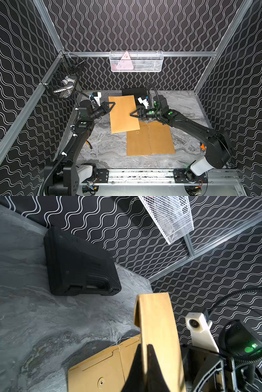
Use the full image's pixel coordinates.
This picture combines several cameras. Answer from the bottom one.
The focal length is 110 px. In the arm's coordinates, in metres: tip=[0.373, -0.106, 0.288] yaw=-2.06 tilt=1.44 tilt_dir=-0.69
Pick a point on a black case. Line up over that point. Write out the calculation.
Black case: at (77, 263)
Where the gripper would land: (22, 390)
Offset right in the image ~ -0.071 m (as if seen from straight overhead; perspective puts the point's pixel right of the landing spot)
Offset up in the image ~ 0.252 m
Image right, in the arm's axes = (cos(yaw), sin(yaw)) = (cos(-2.06), sin(-2.06)) = (-0.470, -0.883)
Image up, in the arm's axes = (-sin(yaw), cos(yaw)) = (0.883, -0.470)
Move = offset right * image right + offset up * image up = -0.071 * (-0.470, -0.883) + 0.252 * (0.883, -0.470) = (0.256, -0.056) m
Target = tip + move = (0.373, -0.106) + (0.256, -0.056) = (0.629, -0.162) m
Distance to move = sqrt(0.256**2 + (-0.056)**2) = 0.262 m
Already lined up (within 0.02 m)? 0.262 >= 0.02, so no
